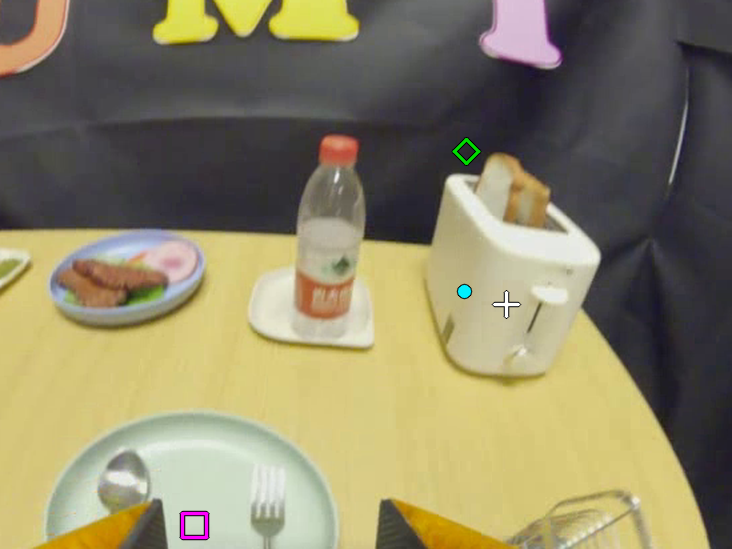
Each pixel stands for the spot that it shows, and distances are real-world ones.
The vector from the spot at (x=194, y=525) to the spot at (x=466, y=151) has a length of 29.2 in.
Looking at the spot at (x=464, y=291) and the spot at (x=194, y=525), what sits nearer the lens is the spot at (x=194, y=525).
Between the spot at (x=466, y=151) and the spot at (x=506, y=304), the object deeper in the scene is the spot at (x=466, y=151).
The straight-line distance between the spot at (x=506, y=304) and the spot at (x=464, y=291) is 2.0 in.
